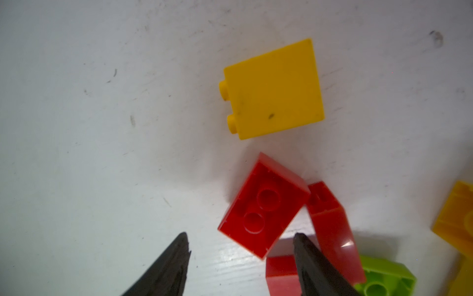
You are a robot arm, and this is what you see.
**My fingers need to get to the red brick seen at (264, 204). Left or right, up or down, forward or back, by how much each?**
right by 1.5 cm, up by 1.8 cm, forward by 0.8 cm

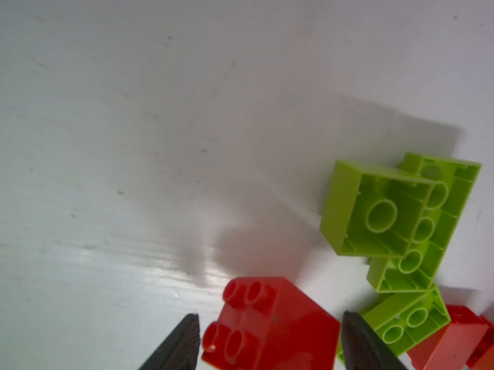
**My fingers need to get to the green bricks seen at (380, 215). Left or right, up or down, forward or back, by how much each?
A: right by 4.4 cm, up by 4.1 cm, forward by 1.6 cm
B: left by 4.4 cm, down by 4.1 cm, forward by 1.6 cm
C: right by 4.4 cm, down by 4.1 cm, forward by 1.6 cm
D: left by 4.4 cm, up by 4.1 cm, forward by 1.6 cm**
A

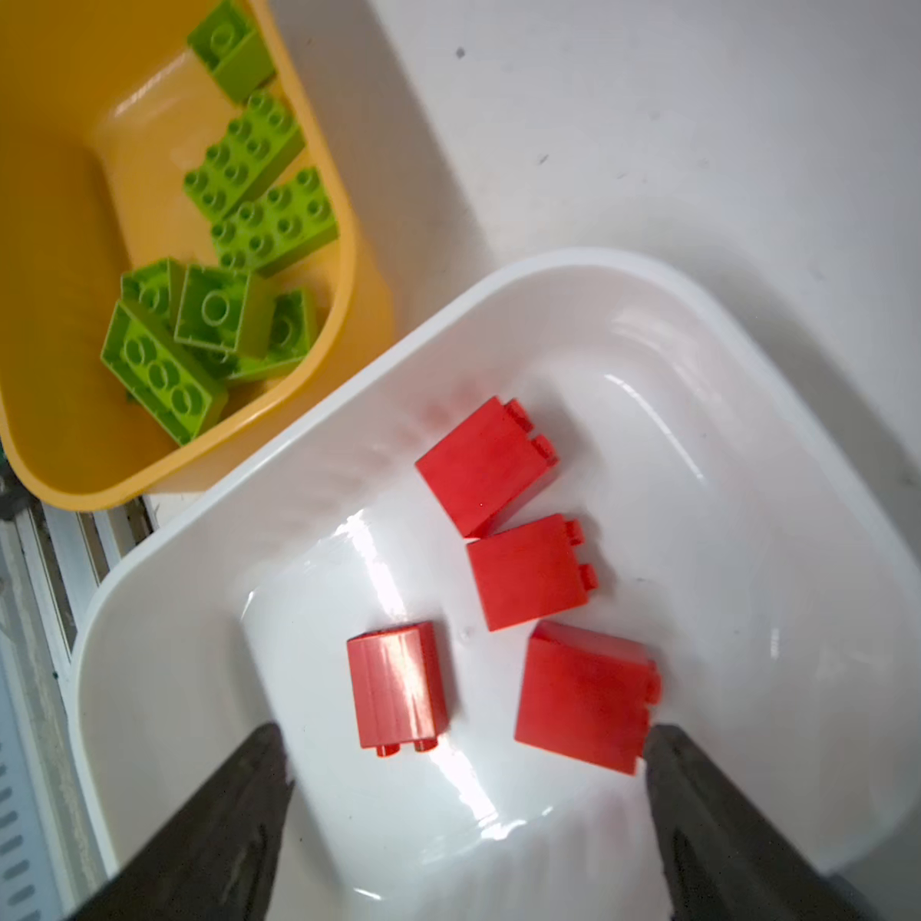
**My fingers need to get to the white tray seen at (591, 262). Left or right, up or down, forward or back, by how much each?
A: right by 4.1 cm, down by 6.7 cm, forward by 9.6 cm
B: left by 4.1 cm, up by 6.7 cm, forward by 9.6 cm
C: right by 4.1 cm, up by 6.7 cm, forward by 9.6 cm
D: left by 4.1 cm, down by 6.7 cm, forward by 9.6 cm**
C

